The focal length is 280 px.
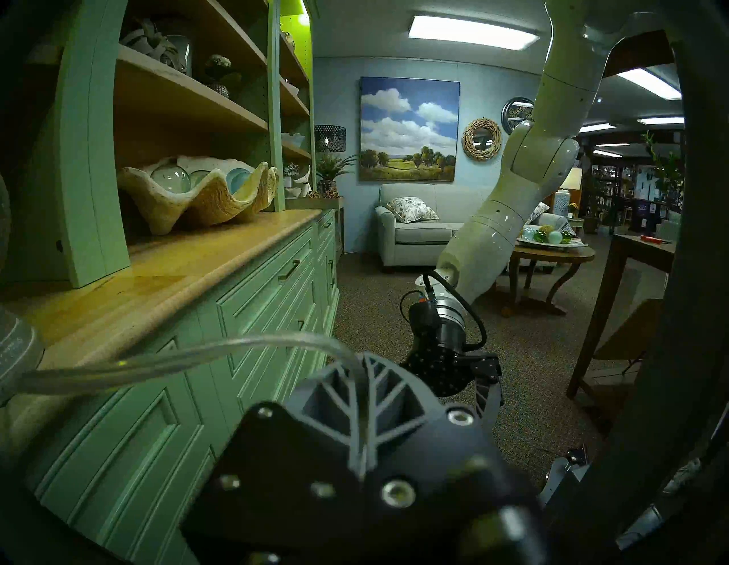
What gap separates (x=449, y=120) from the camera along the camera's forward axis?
3099 mm

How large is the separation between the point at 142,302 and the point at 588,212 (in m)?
5.957

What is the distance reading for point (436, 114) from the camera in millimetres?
3069

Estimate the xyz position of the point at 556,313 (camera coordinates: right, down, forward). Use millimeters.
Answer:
(1459, 224, 1971)

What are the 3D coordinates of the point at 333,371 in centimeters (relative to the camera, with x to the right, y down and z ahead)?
(-1.1, 3.3, 10.3)

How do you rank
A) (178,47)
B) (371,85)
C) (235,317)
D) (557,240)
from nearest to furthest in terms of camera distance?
(235,317) < (178,47) < (557,240) < (371,85)

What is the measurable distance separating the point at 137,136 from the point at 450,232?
8.359 ft

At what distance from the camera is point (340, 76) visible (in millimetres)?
2895

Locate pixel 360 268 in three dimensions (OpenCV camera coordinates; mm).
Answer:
(-36, -160, 2990)

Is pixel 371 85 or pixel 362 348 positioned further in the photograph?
pixel 371 85

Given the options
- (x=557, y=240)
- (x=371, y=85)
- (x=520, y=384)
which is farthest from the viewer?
(x=371, y=85)

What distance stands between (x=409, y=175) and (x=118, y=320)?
11.312 feet

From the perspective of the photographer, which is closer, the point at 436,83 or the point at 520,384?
the point at 520,384

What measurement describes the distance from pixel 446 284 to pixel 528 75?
4166 millimetres

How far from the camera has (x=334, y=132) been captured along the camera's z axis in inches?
118.96

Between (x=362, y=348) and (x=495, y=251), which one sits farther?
(x=362, y=348)

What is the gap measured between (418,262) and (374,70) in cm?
227.2

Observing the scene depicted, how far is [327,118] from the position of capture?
303.9 cm

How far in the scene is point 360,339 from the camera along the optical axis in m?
1.656

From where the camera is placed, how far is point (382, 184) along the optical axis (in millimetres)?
3309

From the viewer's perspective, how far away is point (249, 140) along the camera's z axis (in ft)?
3.437

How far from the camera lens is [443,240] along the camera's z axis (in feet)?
8.981

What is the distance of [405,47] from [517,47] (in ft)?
3.846
